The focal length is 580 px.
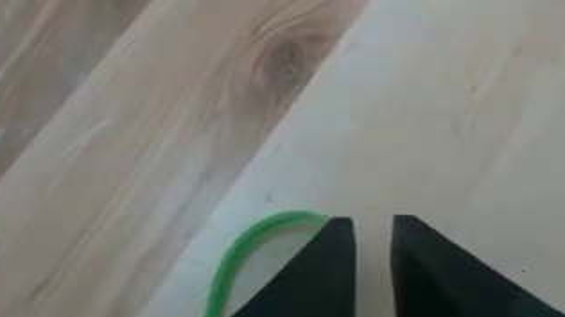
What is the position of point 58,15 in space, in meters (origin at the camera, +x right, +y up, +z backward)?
(-0.054, 0.035, -0.143)

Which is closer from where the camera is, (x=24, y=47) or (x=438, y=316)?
(x=438, y=316)

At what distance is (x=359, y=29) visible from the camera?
0.446 feet

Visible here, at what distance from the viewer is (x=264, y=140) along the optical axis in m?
0.130

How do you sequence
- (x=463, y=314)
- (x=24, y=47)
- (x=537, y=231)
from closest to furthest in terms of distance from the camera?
1. (x=463, y=314)
2. (x=537, y=231)
3. (x=24, y=47)

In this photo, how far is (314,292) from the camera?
0.074 meters

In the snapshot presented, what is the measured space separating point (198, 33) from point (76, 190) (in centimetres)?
4.5

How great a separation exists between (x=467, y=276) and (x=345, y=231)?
24 mm

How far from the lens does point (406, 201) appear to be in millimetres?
124

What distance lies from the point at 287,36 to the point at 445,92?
39 millimetres

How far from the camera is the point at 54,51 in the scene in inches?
5.52

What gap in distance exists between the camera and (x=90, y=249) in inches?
5.01

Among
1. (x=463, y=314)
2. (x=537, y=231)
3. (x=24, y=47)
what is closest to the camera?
(x=463, y=314)

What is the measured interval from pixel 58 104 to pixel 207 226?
0.149 ft

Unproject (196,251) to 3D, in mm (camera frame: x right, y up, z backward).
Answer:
(-18, -20, -125)

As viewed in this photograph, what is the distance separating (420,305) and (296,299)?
2.2 cm

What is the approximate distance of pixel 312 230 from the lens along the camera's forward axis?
0.409 feet

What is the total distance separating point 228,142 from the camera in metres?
0.131

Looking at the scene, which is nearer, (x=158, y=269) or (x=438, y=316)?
(x=438, y=316)

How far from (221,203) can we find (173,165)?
0.014 metres

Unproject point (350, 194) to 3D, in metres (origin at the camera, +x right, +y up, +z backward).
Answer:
(0.015, -0.008, -0.126)

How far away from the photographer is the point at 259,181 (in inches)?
5.05

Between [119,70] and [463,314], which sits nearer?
[463,314]
